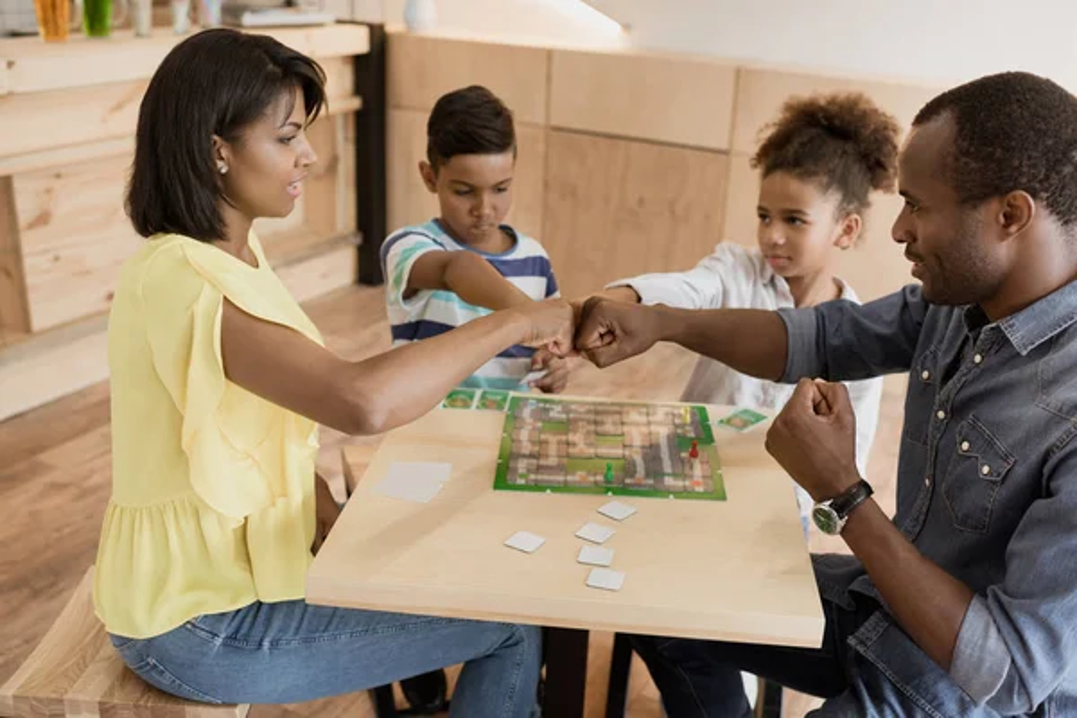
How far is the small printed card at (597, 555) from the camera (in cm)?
128.6
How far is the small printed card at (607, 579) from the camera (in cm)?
124.1
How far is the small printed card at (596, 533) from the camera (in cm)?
133.6
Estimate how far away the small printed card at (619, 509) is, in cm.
139.2
